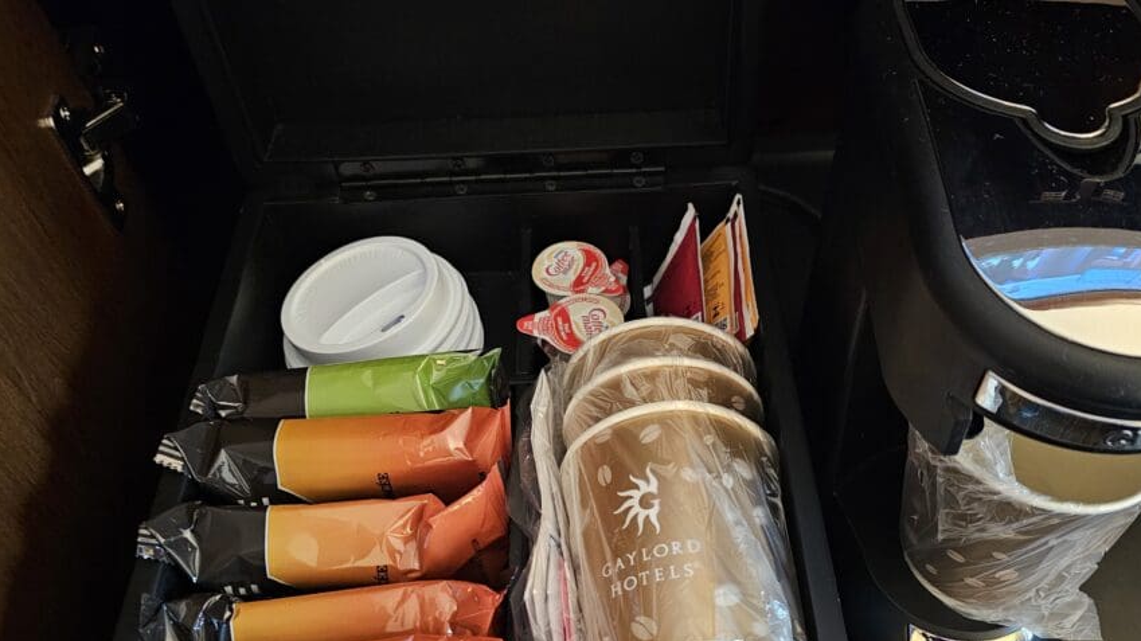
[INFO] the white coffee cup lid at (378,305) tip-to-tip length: 0.079m.
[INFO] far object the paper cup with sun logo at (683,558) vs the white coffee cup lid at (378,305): The white coffee cup lid.
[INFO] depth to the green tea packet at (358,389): 0.557m.
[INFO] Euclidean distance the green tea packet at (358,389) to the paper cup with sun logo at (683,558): 0.163m.
